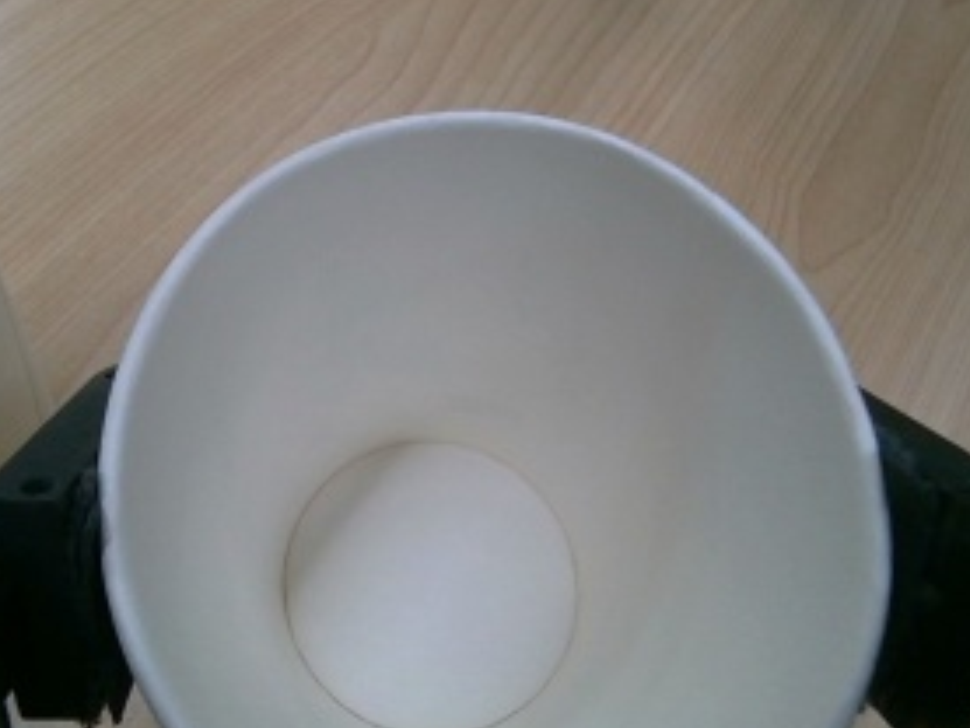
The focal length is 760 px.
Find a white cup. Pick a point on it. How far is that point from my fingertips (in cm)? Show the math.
Where the fingertips would meet: at (446, 439), depth ≈ 11.4 cm
White cup: at (499, 554), depth ≈ 12.8 cm
Forward = object depth − fingertip depth = 12.8 − 11.4 = 1.4 cm
Right of the fingertips ≈ 1.0 cm
Down from the fingertips ≈ 2.0 cm
Total distance = √(forward² + right² + down²) = √(1.4² + 1.0² + 2.0²) = 2.6 cm
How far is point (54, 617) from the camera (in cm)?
6.8
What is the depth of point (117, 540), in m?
0.067
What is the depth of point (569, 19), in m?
0.219
